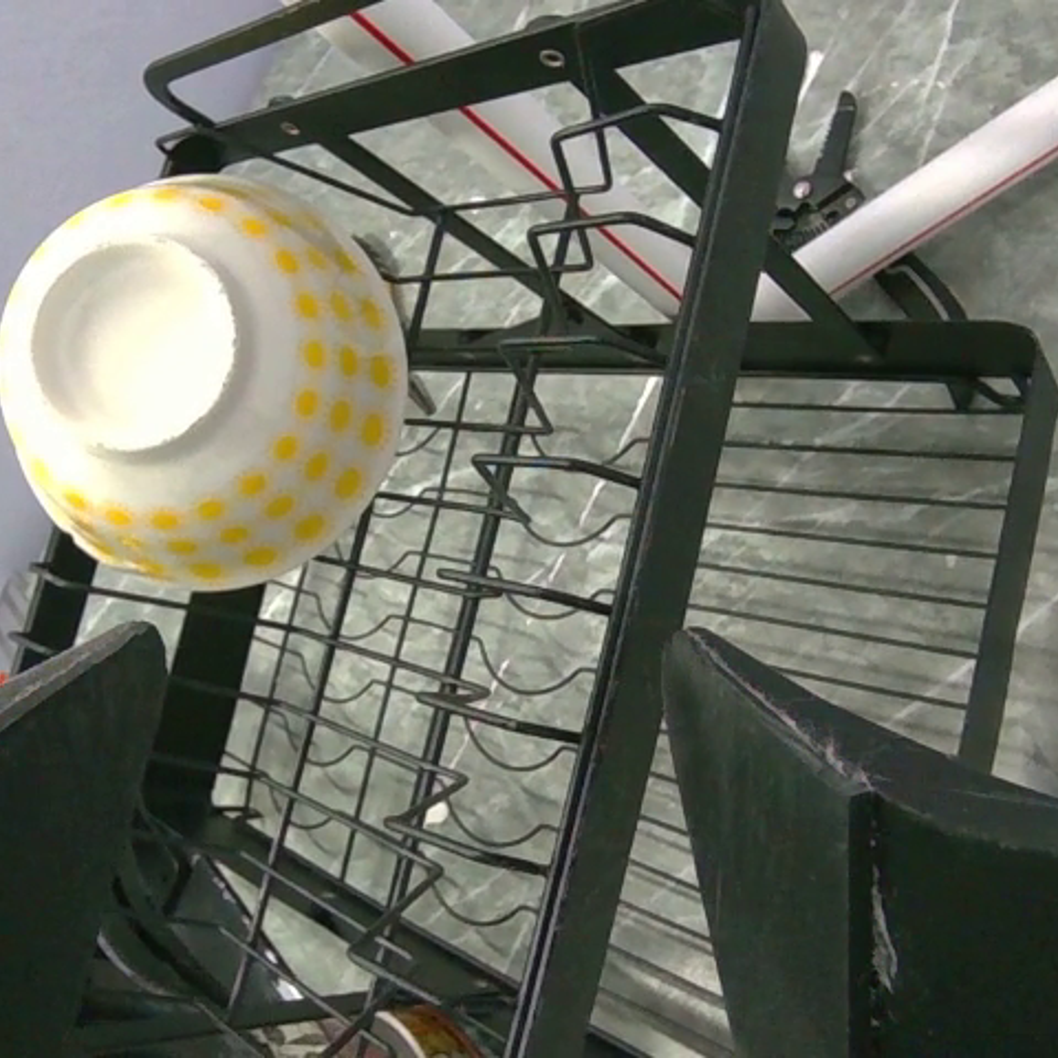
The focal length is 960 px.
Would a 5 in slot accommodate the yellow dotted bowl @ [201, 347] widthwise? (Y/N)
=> Y
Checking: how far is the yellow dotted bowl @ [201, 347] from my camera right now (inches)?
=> Approx. 9.0 in
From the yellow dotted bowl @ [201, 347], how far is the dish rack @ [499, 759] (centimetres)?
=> Approx. 30.0 cm
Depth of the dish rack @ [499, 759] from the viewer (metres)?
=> Approx. 0.470 m
